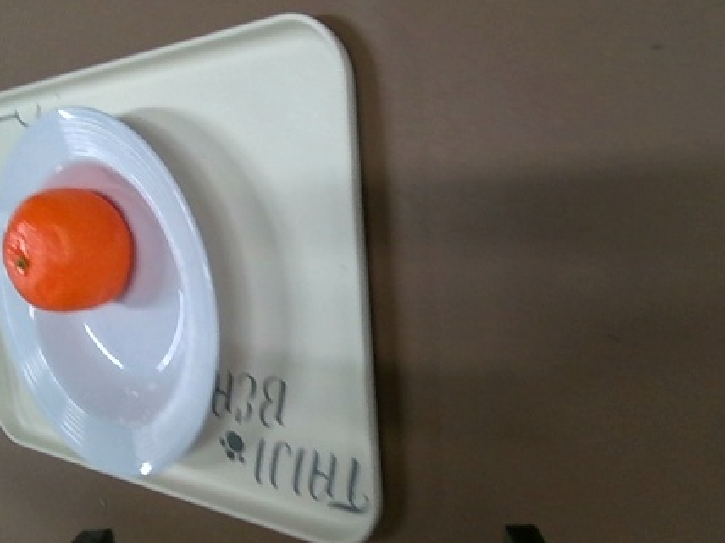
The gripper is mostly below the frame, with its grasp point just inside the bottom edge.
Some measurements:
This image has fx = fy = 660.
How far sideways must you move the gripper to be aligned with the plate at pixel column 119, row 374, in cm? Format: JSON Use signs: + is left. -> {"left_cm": 14.4}
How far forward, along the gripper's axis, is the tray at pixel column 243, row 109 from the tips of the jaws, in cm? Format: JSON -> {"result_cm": 18.7}
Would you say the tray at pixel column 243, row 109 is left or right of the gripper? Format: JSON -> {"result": "left"}
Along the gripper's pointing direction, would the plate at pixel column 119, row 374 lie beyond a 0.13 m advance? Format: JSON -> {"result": true}
